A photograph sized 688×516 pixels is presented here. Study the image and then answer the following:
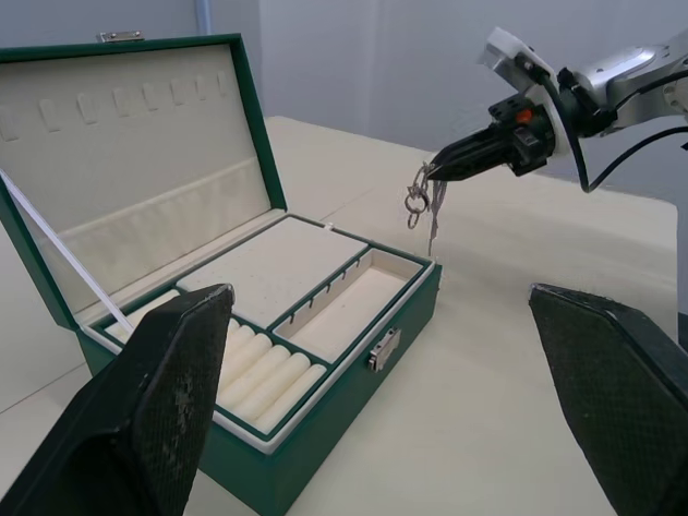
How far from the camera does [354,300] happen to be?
345mm

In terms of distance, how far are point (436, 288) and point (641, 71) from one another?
0.226 meters

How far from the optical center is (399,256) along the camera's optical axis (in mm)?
374

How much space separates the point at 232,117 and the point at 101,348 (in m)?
0.222

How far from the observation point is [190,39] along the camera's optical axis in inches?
13.04

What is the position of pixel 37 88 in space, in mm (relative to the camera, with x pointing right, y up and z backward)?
(-188, 103, -259)

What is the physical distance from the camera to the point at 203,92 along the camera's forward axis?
13.92 inches

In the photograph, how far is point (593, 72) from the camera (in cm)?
33.2

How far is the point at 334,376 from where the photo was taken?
24.9 centimetres

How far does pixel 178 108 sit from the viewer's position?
33.8 cm

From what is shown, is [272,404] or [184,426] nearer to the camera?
[184,426]

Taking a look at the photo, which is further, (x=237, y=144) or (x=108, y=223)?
(x=237, y=144)

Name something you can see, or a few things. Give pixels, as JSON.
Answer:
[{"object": "chain", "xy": [422, 199]}]

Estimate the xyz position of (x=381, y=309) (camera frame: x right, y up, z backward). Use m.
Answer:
(0.029, -0.040, -0.334)

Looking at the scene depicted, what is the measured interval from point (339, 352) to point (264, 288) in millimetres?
80

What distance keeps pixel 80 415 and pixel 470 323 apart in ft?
1.217

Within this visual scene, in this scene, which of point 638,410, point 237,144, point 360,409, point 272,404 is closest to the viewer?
point 638,410

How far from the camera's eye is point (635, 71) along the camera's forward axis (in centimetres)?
32.0
